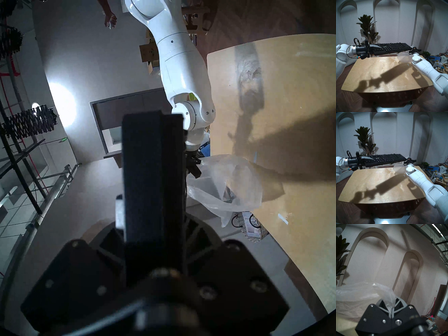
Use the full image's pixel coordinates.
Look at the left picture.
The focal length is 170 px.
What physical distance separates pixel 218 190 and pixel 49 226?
2727 mm

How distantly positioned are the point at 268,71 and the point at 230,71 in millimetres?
197

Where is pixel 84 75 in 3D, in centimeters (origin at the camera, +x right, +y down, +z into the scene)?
(-191.0, -214.6, 346.4)

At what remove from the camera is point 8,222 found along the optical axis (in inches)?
130.28

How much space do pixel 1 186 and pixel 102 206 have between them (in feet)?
11.339

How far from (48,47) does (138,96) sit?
2.413 metres

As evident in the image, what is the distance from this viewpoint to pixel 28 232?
7.042 feet

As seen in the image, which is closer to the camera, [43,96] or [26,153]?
[26,153]

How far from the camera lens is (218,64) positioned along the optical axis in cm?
63.0

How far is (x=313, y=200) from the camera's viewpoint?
36.1 centimetres

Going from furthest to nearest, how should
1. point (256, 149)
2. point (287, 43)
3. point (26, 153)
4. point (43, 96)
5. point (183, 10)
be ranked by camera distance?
point (43, 96) → point (26, 153) → point (183, 10) → point (256, 149) → point (287, 43)

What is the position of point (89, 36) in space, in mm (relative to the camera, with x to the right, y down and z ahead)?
(-1710, -2928, 3101)

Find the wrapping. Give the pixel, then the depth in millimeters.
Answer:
(226, 187), 530 millimeters

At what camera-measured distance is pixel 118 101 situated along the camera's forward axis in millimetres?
3898

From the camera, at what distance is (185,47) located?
30.1 centimetres

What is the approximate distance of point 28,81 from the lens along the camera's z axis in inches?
153.36

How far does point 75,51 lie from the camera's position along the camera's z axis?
3.169 meters

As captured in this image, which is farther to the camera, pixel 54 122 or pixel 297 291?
pixel 54 122
